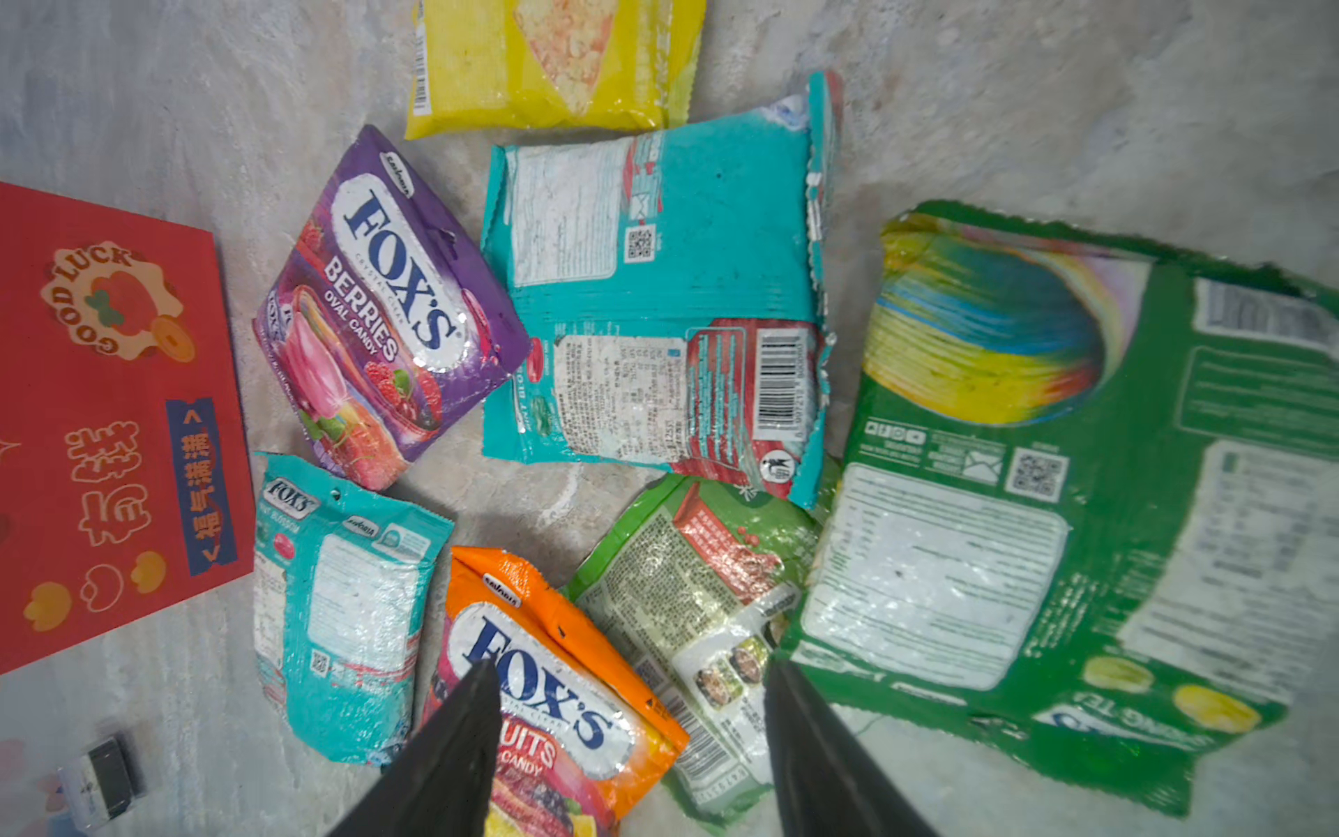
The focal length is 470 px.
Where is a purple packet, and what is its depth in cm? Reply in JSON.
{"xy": [388, 326], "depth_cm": 22.4}
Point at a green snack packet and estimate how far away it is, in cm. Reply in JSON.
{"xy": [1071, 594], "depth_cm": 13.1}
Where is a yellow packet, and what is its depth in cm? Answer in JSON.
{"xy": [513, 62], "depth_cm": 18.7}
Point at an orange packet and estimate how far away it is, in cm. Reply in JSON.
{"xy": [593, 739], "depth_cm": 19.8}
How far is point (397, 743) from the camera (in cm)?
26.7
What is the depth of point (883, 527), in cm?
14.6
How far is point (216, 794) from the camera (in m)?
0.369
